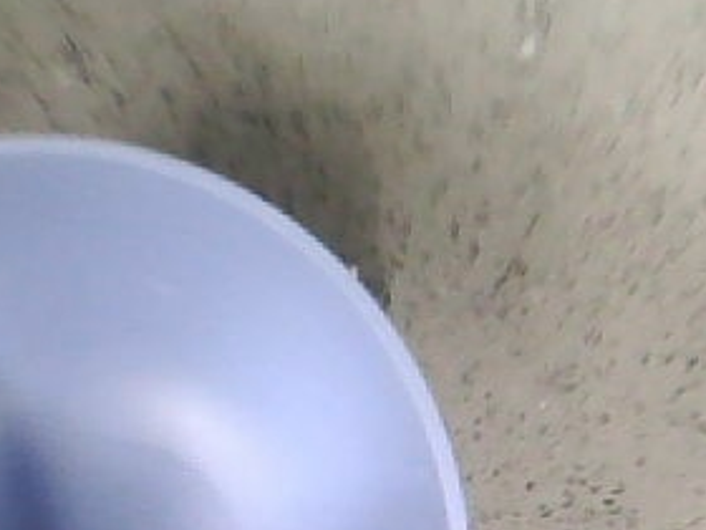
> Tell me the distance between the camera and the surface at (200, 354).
25.5 centimeters
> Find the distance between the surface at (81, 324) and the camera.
25.6 centimeters
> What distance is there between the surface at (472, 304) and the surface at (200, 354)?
6.4 centimeters
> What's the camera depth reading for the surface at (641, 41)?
29.4 centimeters
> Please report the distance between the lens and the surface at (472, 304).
27.8 centimeters
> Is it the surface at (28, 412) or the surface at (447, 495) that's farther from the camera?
The surface at (28, 412)
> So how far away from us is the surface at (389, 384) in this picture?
20.5 centimeters
